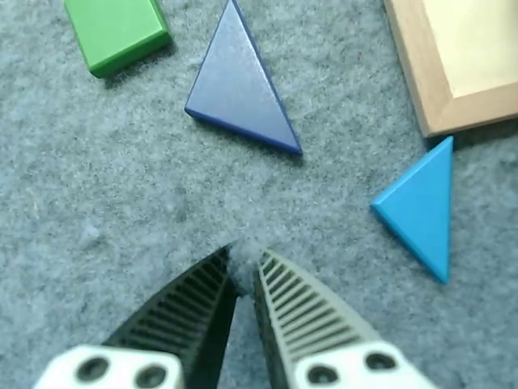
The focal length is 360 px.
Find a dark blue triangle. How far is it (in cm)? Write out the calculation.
Pixel: (239, 90)
Edge pixels: (186, 111), (268, 75)
Size in pixels = sqrt((268 - 186)**2 + (111 - 75)**2) = 90 px
Real size ~ 3.2 cm
Distance from the camera = focal length * real size / size in pixels = 360 * 3.2 / 90 = 12.8 cm
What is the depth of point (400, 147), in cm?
12.9
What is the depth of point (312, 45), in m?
0.137
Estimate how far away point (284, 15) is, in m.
0.140
